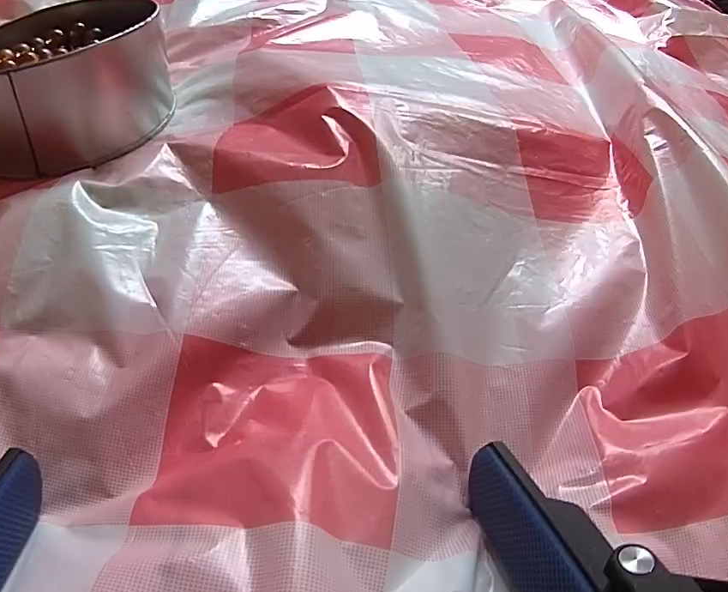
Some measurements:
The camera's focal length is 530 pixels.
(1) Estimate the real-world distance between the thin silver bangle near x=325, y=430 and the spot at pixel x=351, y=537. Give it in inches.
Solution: Thin silver bangle not visible.
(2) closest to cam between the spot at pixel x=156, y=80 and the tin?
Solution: tin
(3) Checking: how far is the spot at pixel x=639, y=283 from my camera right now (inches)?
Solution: 5.9
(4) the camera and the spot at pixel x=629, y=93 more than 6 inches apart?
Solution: Yes.
